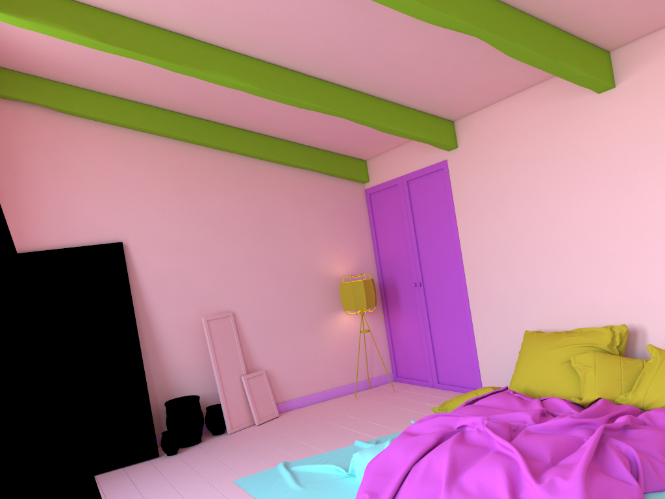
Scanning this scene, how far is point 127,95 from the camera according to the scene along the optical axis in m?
6.05

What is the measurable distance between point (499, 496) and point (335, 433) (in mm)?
2837

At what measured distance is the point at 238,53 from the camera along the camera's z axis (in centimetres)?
495

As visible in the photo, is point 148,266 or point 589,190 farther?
point 148,266

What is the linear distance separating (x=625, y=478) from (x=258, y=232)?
487cm

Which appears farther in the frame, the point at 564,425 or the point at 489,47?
the point at 489,47

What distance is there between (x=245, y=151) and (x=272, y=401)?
2932mm

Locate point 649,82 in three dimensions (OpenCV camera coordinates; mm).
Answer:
(2327, -1271, 4225)

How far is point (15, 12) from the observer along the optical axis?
13.6ft

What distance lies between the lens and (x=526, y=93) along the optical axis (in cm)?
520

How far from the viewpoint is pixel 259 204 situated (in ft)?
22.7

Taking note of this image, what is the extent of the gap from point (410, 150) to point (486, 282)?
184cm

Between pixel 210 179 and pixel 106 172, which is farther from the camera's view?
pixel 210 179

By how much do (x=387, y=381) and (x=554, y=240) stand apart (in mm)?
3263

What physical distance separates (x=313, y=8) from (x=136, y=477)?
424cm

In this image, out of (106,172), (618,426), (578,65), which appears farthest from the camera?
(106,172)

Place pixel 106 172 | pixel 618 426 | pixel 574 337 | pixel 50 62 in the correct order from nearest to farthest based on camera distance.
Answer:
1. pixel 618 426
2. pixel 574 337
3. pixel 50 62
4. pixel 106 172

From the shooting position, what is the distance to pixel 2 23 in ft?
15.7

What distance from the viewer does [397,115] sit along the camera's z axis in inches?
225

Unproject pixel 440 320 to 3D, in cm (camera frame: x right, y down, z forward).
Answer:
(125, 75, 666)

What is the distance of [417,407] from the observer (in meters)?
6.15

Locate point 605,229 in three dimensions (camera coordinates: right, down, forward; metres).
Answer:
(2.22, -0.22, 4.68)

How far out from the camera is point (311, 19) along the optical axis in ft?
14.2
